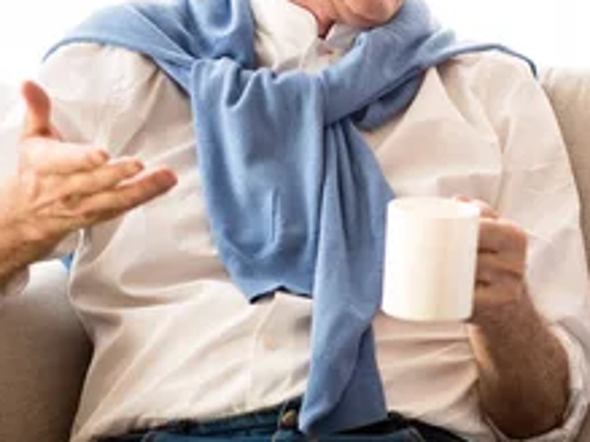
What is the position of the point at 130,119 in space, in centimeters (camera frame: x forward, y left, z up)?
(218, 19, 12)

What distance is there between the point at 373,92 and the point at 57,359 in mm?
472

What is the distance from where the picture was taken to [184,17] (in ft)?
7.50

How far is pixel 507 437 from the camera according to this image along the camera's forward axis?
2.12 metres

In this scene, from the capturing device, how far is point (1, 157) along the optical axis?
2143mm

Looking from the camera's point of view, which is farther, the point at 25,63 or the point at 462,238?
the point at 25,63

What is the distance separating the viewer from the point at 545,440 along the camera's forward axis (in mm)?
2102

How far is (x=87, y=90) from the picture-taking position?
2.18m

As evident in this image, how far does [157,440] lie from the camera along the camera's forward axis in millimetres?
2037

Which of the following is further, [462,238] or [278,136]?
[278,136]

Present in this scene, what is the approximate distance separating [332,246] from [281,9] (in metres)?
0.36

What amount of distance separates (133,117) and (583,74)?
556 mm

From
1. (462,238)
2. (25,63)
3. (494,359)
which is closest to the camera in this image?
(462,238)

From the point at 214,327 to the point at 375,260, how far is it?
0.63ft

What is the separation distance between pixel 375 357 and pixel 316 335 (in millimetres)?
77

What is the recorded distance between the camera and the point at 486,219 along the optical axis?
6.16 ft

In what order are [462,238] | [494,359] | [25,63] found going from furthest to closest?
[25,63], [494,359], [462,238]

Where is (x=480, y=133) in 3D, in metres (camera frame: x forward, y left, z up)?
(2.19, -0.22, 0.10)

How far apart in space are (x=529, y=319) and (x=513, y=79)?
1.23 feet

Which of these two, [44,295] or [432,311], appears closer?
[432,311]

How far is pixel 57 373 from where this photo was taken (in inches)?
85.5

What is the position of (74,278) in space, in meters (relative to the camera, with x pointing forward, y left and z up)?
(2.17, 0.25, -0.07)

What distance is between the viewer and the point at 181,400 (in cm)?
205
